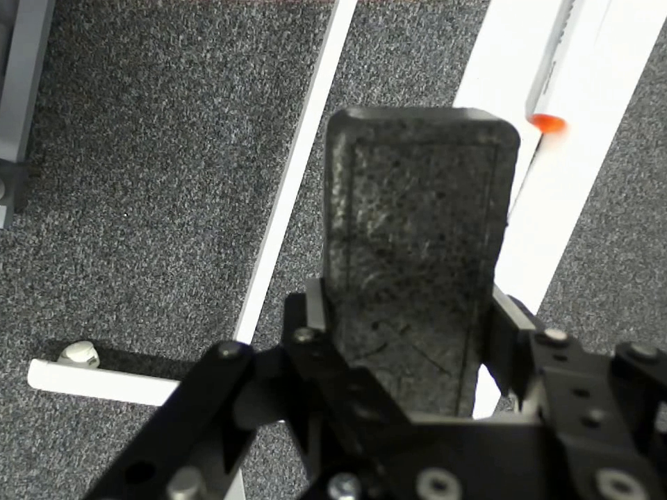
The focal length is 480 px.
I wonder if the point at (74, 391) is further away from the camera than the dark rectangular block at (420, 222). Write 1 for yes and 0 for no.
1

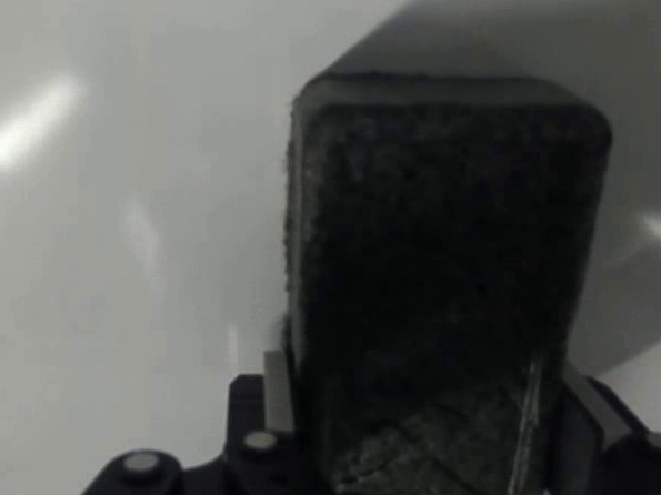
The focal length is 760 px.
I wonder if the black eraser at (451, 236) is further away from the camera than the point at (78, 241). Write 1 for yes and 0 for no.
0

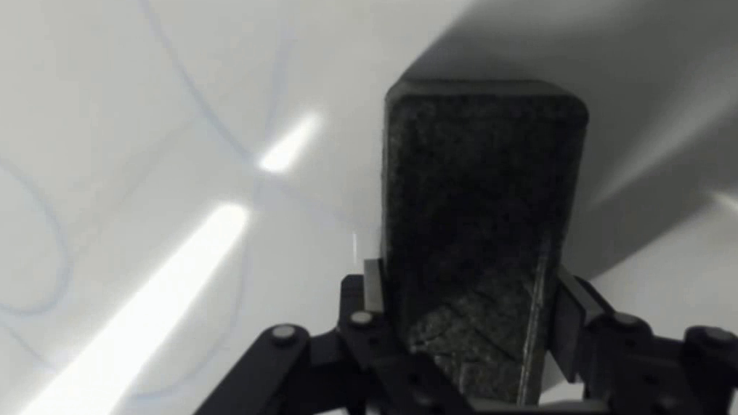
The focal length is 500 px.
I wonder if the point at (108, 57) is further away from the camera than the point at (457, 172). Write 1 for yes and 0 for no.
1

